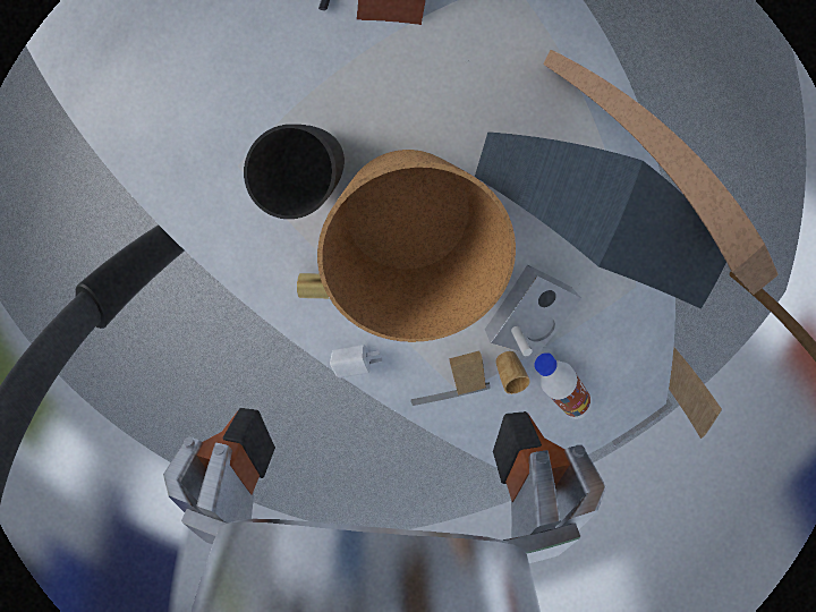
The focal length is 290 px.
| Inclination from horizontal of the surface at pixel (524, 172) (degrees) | 90 degrees |
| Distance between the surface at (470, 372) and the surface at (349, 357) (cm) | 16.1 centimeters |
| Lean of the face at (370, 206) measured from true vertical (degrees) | 90 degrees |
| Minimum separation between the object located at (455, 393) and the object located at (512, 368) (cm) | 3.4 centimeters |
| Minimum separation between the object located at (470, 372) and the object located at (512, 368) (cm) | 1.9 centimeters |
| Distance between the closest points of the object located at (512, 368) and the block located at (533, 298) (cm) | 1.9 centimeters |
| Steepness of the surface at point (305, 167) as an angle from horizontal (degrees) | 0 degrees |
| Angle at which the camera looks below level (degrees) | 55 degrees |
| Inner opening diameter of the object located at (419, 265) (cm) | 11.7 centimeters |
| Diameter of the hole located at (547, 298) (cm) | 2.3 centimeters |
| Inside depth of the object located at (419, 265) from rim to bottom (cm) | 10.6 centimeters |
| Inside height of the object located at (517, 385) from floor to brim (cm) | 4.7 centimeters |
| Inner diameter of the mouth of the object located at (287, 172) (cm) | 6.3 centimeters |
